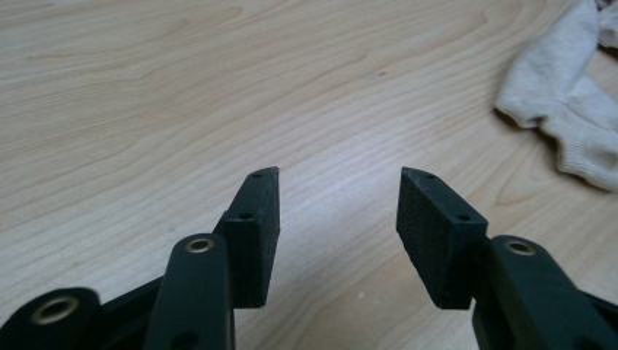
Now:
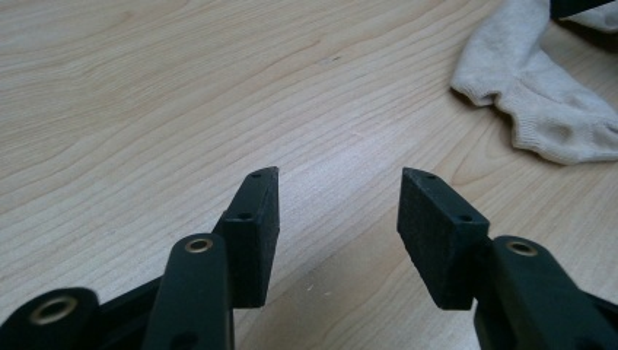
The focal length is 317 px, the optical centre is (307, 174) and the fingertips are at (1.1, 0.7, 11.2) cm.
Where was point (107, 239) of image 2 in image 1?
[168, 235]
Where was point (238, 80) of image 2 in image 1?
[288, 90]
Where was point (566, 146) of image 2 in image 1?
[613, 172]
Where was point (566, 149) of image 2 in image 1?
[613, 175]
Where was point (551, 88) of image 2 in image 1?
[598, 114]
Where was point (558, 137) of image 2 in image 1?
[605, 164]
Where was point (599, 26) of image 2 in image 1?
out of view
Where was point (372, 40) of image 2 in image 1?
[416, 57]
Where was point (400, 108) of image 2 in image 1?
[444, 126]
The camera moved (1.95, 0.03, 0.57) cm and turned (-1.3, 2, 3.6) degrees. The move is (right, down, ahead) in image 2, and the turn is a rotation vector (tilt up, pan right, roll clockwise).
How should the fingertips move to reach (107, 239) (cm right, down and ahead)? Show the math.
Match in image 1: (168, 235)
Lens distortion: small
Without the rotation = (168, 235) rotated by (1.3, -2, -3.6) degrees = (159, 238)
Disparity in x = 159 - 107 = 52 px
Pixels from centre = 159 - 307 = -148 px
Depth = (focal length * move right - pixels from centre * move ahead) / disparity = (317 * 1.95 - (-148) * 0.57) / 52 = (618.15 - (-84.36)) / 52 = 702.51 / 52 = 13.5 cm
Right of the camera = (x - centre x) * depth / focal length = (107 - 307) * 13.5 / 317 = -8.5 cm
Down from the camera = (y - centre y) * depth / focal length = (239 - 174) * 13.5 / 317 = 2.8 cm
From the fingertips = (right, down, depth) - fingertips = (-8.5, 2.8, 13.5) - (1.1, 0.7, 11.2) = (-9.6, 2.1, 2.3) cm
Between the fingers? no
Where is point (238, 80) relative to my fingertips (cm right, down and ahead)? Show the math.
Match in image 1: (288, 90)
Lens distortion: small
Without the rotation = (288, 90) rotated by (1.3, -2, -3.6) degrees = (271, 84)
Disparity in x = 271 - 238 = 33 px
Pixels from centre = 271 - 307 = -36 px
Depth = (focal length * move right - pixels from centre * move ahead) / disparity = (317 * 1.95 - (-36) * 0.57) / 33 = (618.15 - (-20.52)) / 33 = 638.67 / 33 = 19.4 cm
Right of the camera = (x - centre x) * depth / focal length = (238 - 307) * 19.4 / 317 = -4.2 cm
Down from the camera = (y - centre y) * depth / focal length = (80 - 174) * 19.4 / 317 = -5.8 cm
From the fingertips = (right, down, depth) - fingertips = (-4.2, -5.8, 19.4) - (1.1, 0.7, 11.2) = (-5.3, -6.5, 8.2) cm
Between the fingers? no
